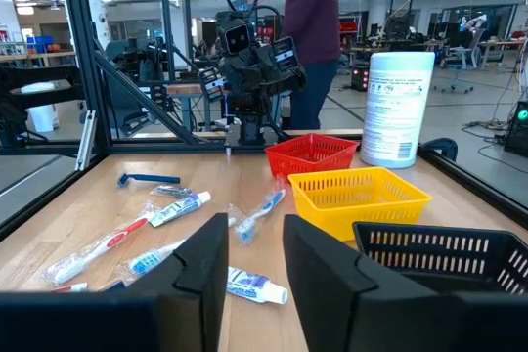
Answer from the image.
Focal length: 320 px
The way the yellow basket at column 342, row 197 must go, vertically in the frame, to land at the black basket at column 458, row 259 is down.
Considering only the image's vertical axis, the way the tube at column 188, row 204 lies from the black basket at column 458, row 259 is up.
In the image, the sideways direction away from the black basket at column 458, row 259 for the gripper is left.
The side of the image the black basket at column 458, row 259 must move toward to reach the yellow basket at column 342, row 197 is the left.
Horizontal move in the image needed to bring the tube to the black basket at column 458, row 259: right.
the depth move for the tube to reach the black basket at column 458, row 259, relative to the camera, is closer
